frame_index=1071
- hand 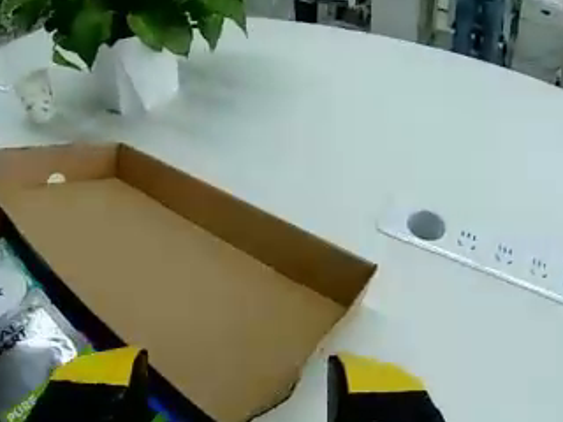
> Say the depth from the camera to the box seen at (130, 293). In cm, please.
21.2 centimeters
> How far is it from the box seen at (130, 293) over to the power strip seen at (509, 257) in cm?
33.3 centimeters
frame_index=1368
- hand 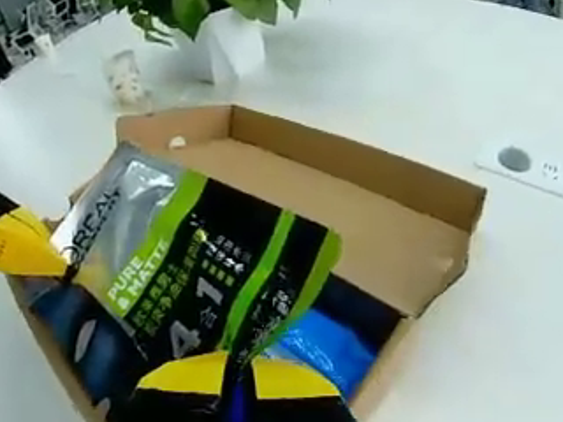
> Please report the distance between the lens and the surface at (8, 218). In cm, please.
15.7 centimeters
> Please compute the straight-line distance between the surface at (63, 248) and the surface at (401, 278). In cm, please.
19.7 centimeters
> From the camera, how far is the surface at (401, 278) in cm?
21.2 centimeters
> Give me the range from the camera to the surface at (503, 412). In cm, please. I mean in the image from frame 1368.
19.7 centimeters
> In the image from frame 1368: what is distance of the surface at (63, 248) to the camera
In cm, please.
18.3 centimeters
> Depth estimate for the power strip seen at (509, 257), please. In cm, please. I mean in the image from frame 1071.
31.5 centimeters
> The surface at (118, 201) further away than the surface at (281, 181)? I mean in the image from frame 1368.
no
